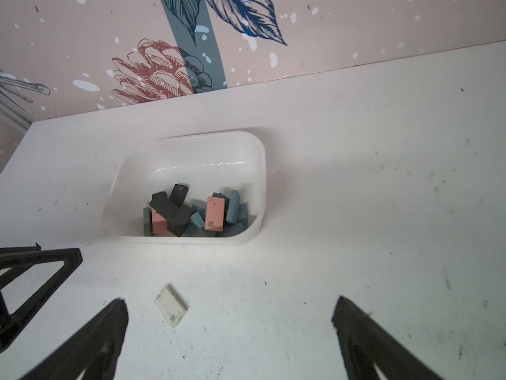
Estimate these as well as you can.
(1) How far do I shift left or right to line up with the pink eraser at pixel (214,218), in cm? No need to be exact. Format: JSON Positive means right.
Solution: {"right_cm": -2}
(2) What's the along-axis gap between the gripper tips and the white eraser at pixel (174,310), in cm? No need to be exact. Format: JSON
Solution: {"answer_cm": 13}
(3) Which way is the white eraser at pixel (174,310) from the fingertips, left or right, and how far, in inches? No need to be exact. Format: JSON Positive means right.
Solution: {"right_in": -3}
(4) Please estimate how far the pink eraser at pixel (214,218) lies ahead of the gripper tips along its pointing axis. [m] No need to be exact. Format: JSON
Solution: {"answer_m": 0.19}
